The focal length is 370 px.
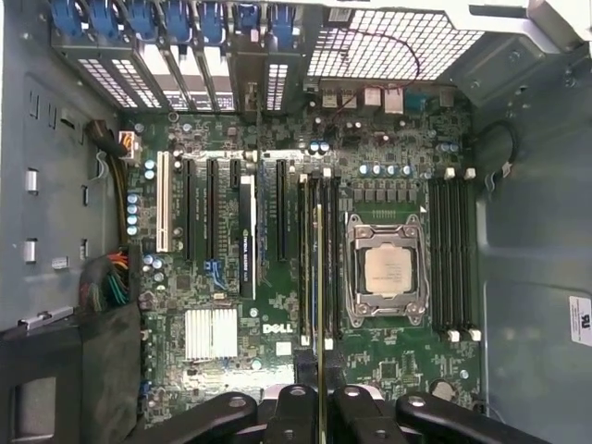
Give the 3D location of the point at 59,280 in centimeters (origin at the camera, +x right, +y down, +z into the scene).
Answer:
(-14.7, 3.3, 22.7)

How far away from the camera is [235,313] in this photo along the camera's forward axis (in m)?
0.317

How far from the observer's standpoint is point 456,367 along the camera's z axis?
1.121ft

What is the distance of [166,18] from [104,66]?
65mm

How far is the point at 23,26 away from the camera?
19.2 centimetres

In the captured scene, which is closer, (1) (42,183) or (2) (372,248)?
(1) (42,183)

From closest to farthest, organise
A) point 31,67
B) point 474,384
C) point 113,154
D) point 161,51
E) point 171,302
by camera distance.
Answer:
point 31,67 < point 161,51 < point 113,154 < point 171,302 < point 474,384

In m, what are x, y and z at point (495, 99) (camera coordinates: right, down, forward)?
(0.159, -0.101, 0.286)

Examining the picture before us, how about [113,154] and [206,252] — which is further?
[206,252]

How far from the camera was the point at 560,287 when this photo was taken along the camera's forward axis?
0.836 feet

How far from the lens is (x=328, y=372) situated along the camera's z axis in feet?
0.465

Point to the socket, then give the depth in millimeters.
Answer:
(387, 271), 332 millimeters

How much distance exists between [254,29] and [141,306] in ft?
0.755

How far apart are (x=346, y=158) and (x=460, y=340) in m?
0.196

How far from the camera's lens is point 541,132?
27.3 centimetres

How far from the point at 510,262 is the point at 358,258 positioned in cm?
12.7

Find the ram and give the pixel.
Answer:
(320, 278)

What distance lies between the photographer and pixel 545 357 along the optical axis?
27.0 cm

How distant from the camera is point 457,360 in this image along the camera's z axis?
1.122 ft
